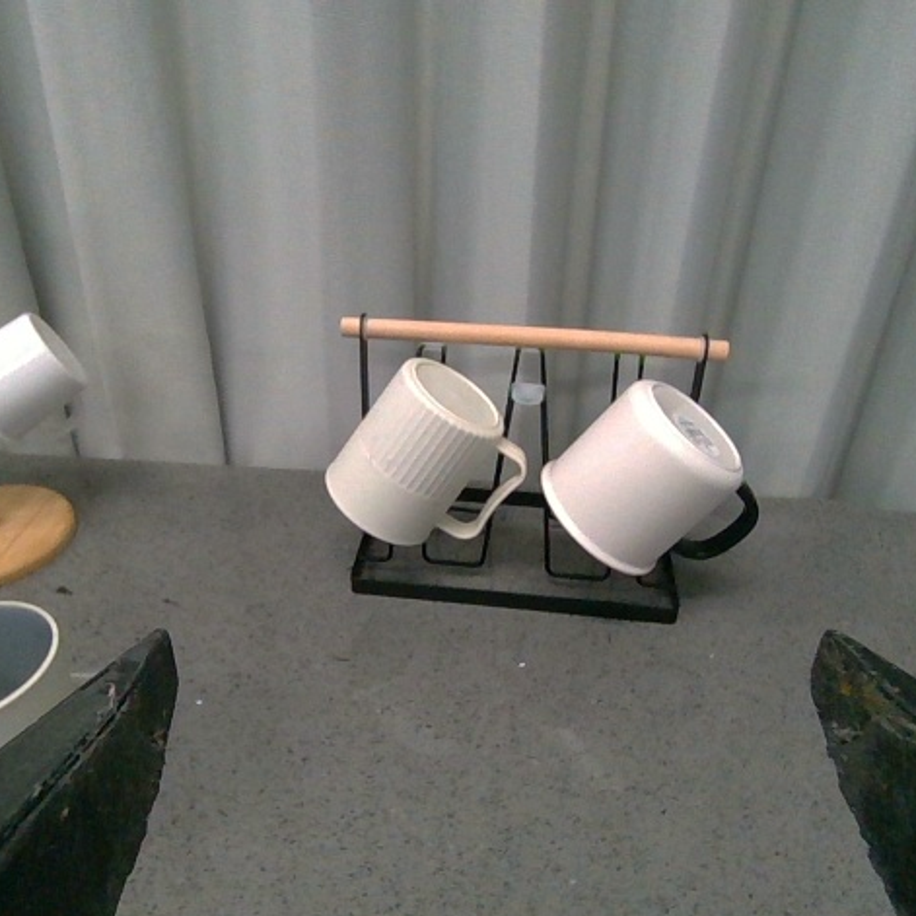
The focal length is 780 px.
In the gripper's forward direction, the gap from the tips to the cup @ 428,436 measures 334 mm.
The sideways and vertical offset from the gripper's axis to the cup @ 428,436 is 1 mm left and 140 mm down.
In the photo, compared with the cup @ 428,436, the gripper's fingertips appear lower.
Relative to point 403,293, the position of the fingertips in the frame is lower.
